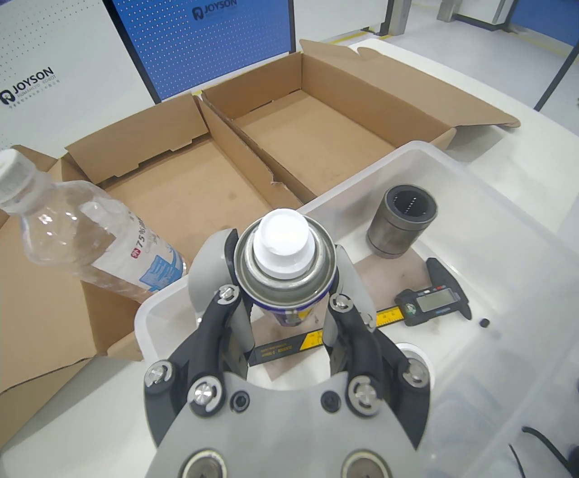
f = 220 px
Q1. Can you tell how far the spray can located at (280, 246) is from the camera (m)?
A1. approx. 0.086 m

Q2. Which of the caliper located at (429, 301) or the cardboard box located at (312, 135) is the shorter distance from the camera?
A2. the caliper

Q3. Jaw opening for the spray can located at (280, 246) (m)?
A3. approx. 0.050 m

Q4. Estimate the true distance between the spray can located at (280, 246) and the caliper located at (429, 301). In m, please.
A4. approx. 0.203 m

